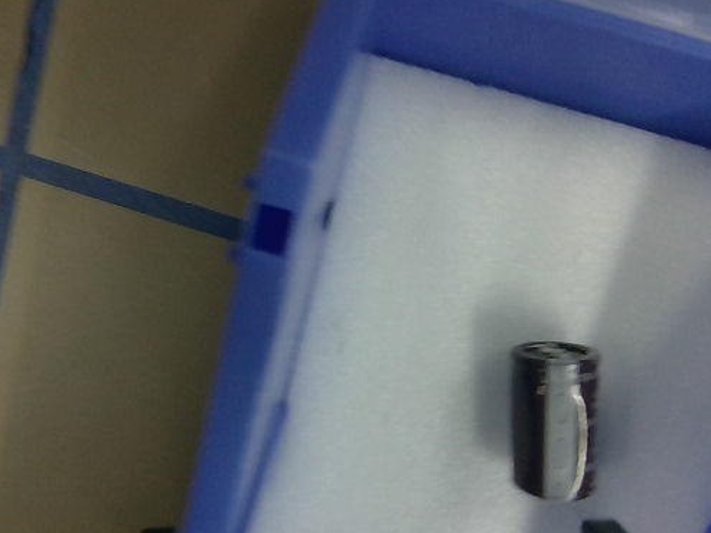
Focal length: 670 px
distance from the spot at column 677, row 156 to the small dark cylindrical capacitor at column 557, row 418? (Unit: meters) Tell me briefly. Around 0.113 metres.
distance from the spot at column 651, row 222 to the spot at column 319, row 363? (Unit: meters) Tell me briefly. Around 0.145 metres.
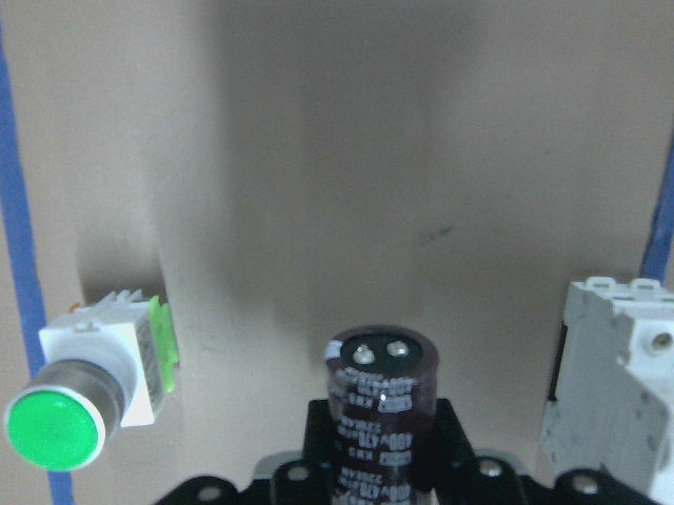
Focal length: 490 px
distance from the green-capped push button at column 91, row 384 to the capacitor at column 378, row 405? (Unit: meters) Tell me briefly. Around 0.081 metres.
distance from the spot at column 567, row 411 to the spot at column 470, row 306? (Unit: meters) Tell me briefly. Around 0.056 metres.
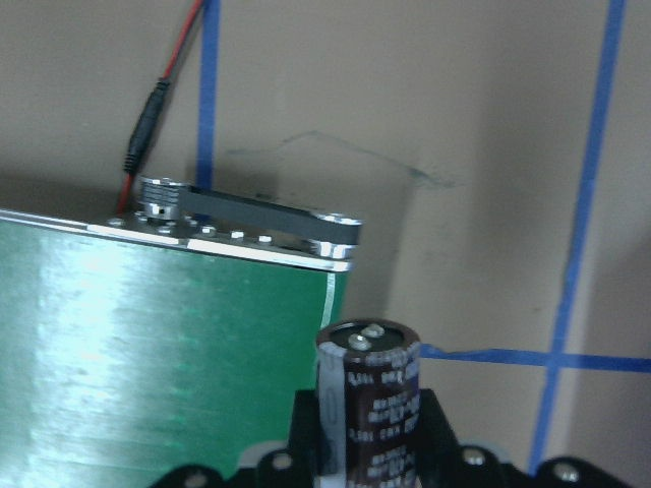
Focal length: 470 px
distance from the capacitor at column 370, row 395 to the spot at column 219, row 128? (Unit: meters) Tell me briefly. Around 0.199 metres.
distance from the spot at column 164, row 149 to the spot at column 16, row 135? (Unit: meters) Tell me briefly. Around 0.090 metres.
